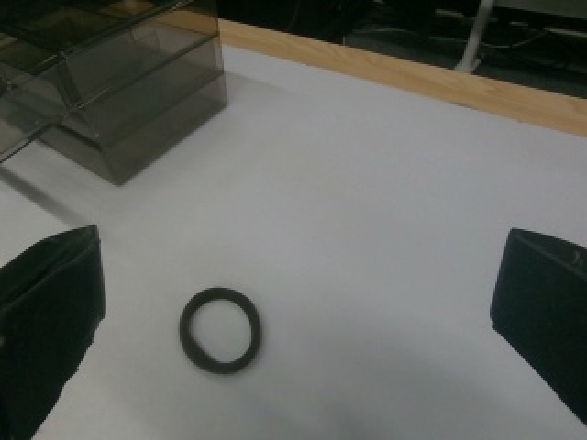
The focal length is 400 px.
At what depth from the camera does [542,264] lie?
0.262 ft

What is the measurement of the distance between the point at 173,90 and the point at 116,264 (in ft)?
0.46

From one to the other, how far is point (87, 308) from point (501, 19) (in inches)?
85.33

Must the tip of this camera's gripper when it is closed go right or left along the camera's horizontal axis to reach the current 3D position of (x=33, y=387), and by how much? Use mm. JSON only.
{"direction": "left", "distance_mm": 39}

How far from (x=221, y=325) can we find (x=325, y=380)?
0.209 ft

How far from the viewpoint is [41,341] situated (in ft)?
0.20

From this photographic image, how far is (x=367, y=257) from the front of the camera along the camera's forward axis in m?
0.26

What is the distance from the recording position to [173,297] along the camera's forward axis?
233 millimetres

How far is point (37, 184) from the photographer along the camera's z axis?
30.0 cm

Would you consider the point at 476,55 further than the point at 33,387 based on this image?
Yes

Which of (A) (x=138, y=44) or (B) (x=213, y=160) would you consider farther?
(B) (x=213, y=160)

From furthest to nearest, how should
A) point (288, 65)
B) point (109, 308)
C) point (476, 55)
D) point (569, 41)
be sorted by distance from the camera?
point (569, 41) → point (476, 55) → point (288, 65) → point (109, 308)

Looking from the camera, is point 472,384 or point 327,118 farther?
point 327,118

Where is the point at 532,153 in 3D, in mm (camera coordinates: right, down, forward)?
(183, -52, 323)

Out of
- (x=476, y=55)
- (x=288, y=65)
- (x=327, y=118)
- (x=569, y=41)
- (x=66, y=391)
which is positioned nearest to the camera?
(x=66, y=391)

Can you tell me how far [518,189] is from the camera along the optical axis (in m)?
0.30

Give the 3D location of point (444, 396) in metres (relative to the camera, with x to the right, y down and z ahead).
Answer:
(0.073, 0.086, 0.201)

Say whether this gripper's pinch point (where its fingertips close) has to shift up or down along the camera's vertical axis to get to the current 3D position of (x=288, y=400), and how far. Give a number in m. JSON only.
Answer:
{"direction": "down", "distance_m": 0.083}

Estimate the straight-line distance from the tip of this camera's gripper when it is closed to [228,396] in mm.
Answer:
122

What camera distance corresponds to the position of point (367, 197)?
291mm

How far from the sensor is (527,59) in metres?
1.68

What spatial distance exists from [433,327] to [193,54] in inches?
10.02

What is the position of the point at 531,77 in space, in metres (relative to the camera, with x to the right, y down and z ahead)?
(0.896, -0.540, 1.594)

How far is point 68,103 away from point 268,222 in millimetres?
151

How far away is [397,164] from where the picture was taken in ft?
1.03

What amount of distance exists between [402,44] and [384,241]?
1786mm

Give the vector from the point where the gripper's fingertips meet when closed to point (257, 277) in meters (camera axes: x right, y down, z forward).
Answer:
(-0.020, 0.029, 0.131)
